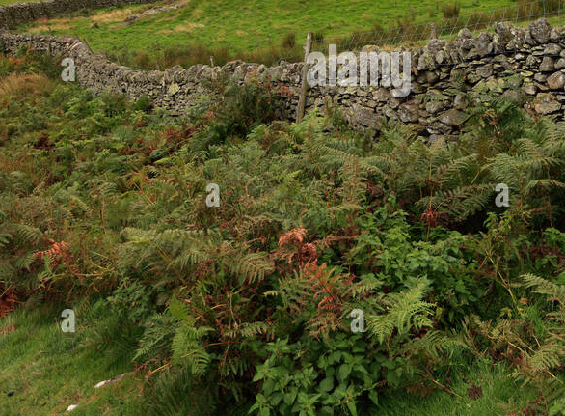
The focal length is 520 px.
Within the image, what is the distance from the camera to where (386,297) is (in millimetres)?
4849

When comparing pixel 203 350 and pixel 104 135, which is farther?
pixel 104 135

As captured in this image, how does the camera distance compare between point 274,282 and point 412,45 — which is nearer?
point 274,282

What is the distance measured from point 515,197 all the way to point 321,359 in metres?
3.07

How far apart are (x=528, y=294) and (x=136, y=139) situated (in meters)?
11.1

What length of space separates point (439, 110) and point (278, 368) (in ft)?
21.6

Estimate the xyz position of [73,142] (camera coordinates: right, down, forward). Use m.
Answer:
(-5.38, -1.84, 14.46)

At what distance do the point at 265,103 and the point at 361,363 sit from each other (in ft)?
30.3

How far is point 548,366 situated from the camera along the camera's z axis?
3871mm

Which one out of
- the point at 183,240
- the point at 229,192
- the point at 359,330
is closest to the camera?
the point at 359,330

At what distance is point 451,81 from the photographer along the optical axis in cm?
932

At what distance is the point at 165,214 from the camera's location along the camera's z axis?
22.6ft

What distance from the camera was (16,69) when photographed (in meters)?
23.1

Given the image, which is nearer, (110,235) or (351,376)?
(351,376)

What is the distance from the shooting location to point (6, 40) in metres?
26.6

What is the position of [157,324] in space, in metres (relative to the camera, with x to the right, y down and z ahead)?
(-1.09, 1.01, 5.23)

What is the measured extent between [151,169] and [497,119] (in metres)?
7.04

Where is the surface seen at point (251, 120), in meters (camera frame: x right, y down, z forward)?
(-0.72, -2.19, 12.70)

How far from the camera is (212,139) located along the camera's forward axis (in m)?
12.3

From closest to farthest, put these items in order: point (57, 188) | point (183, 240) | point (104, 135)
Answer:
point (183, 240) → point (57, 188) → point (104, 135)

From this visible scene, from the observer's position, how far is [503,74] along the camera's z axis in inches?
333

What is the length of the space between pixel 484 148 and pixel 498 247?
1747 mm

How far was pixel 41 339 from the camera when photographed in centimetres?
729
